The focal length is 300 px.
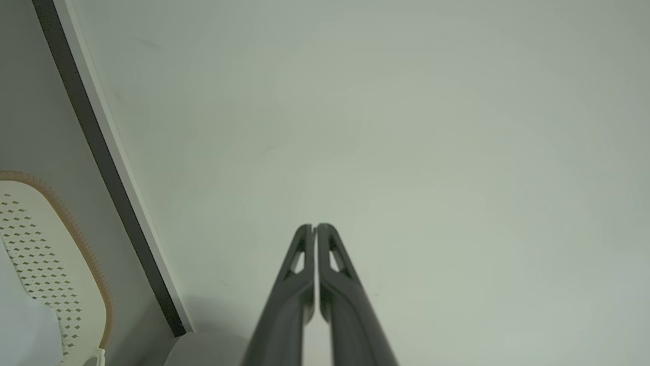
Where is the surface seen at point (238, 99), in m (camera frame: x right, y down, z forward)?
(-0.162, -0.156, 0.570)

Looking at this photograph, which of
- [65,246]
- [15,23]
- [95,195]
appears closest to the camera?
[65,246]

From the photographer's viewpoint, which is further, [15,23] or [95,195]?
[95,195]

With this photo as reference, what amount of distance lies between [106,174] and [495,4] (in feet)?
2.635

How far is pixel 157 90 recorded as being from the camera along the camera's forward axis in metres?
0.563

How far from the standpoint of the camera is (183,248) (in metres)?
0.711

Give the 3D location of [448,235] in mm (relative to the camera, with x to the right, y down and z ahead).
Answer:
(282, 121, 694)

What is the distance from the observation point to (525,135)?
1.966 ft

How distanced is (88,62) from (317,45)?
42.0cm

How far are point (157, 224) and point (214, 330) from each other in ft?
1.232

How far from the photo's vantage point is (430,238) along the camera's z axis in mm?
696

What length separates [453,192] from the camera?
64.9cm

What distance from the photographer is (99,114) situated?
0.566 meters

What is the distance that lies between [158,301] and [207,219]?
320mm

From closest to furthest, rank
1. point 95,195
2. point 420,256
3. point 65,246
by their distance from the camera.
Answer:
1. point 65,246
2. point 95,195
3. point 420,256

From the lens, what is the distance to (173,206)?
0.663 m

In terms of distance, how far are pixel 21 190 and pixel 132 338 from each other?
1.659ft

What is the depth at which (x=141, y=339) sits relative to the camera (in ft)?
2.287

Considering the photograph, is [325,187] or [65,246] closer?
[65,246]

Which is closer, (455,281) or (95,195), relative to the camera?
(95,195)

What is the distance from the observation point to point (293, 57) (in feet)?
1.780

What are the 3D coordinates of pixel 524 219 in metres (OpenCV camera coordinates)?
(0.442, 0.082, 0.676)

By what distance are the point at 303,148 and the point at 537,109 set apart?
443 mm
